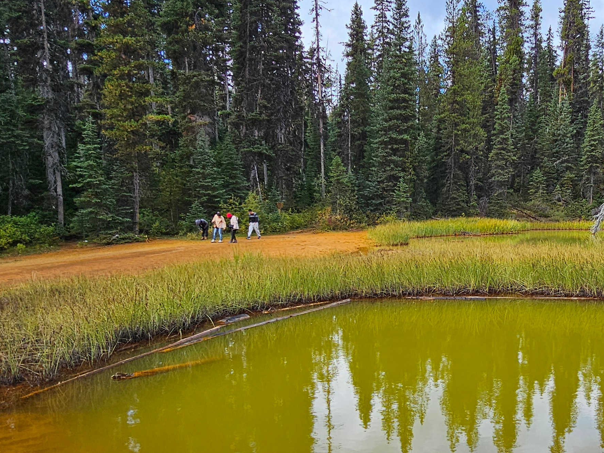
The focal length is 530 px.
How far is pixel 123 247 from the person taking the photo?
72.5 feet

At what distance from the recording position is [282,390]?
22.4 feet

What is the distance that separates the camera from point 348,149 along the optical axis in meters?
39.6

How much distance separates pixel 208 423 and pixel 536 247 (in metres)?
11.7

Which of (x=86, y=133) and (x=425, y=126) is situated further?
(x=425, y=126)

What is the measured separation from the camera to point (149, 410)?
21.4ft

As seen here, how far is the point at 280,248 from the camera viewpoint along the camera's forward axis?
1885 centimetres

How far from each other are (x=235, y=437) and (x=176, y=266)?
8.35m

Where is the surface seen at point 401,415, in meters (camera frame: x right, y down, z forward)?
(1.12, 2.14, 5.76)

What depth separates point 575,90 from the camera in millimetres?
46445

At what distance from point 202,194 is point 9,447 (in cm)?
2252

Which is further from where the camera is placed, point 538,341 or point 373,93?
point 373,93

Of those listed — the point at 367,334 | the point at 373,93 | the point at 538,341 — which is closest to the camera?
the point at 538,341

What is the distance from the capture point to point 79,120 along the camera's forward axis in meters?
28.3

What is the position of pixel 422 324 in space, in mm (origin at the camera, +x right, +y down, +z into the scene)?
(2345, 1903, 9948)

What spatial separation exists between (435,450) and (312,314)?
6.69 metres

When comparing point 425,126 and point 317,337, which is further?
point 425,126

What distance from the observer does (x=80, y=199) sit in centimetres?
2418

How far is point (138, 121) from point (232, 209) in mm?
5217

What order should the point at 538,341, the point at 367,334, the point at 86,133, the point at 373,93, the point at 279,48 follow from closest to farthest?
the point at 538,341
the point at 367,334
the point at 86,133
the point at 279,48
the point at 373,93

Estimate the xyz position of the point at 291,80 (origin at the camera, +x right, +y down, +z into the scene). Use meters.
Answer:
(-0.08, -9.92, 39.82)

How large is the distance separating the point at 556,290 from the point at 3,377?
10.1 metres

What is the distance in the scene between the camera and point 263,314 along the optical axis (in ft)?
37.1
